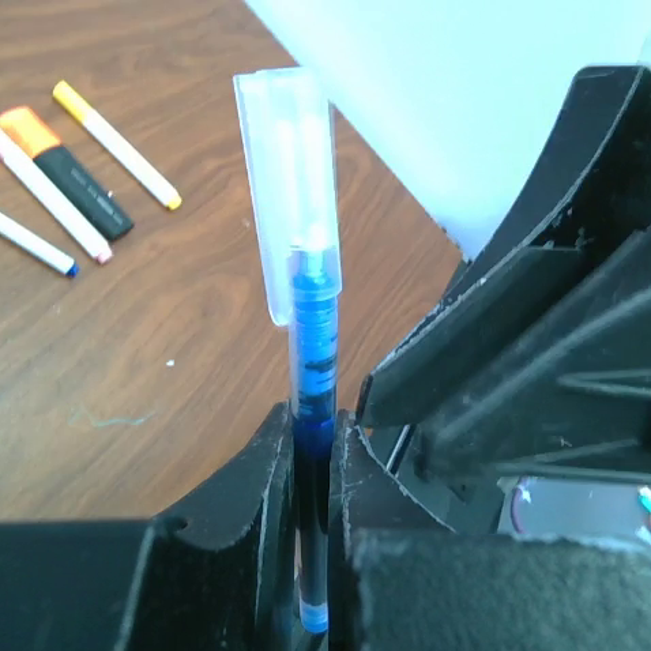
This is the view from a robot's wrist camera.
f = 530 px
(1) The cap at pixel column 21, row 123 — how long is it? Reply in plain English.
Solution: Estimated 3.6 cm.
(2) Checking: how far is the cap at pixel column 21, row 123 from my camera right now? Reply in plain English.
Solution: Maybe 35.7 cm.
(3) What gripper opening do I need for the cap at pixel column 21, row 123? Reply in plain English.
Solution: About 2.3 cm.
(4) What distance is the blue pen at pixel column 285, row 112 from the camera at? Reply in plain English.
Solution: The depth is 8.2 cm.
